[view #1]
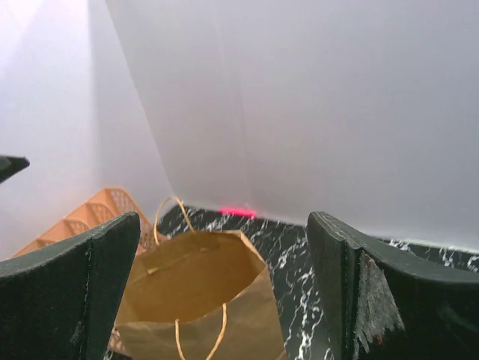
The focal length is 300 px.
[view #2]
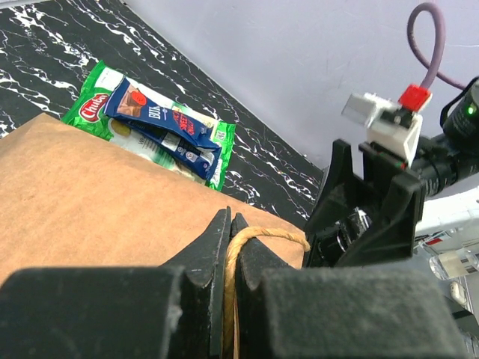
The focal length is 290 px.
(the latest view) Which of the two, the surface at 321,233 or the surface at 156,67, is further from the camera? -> the surface at 156,67
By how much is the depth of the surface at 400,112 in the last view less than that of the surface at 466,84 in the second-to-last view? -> 0.379 m
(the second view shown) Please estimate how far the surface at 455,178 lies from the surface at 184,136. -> 0.347 m
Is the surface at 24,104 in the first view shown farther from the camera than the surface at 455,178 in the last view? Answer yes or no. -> yes
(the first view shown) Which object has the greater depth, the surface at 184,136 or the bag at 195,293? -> the surface at 184,136
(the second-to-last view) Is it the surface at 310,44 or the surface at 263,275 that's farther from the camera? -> the surface at 310,44
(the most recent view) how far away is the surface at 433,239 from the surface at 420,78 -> 0.470 m
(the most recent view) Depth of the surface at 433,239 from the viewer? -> 0.819 m
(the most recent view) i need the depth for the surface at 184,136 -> 0.449 m
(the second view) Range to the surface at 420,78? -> 0.603 m
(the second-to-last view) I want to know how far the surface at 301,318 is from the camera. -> 0.708 m
